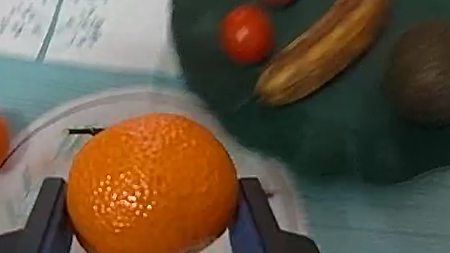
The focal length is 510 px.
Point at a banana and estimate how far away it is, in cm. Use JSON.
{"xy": [326, 28], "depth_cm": 29.2}
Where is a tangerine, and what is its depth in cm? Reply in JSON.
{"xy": [154, 192], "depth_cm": 10.0}
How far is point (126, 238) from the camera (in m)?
0.100
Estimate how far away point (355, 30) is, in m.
0.289
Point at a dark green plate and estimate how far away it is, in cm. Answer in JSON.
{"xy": [347, 150], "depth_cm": 27.8}
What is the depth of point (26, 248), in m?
0.090
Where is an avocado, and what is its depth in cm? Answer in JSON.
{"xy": [434, 70], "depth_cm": 24.9}
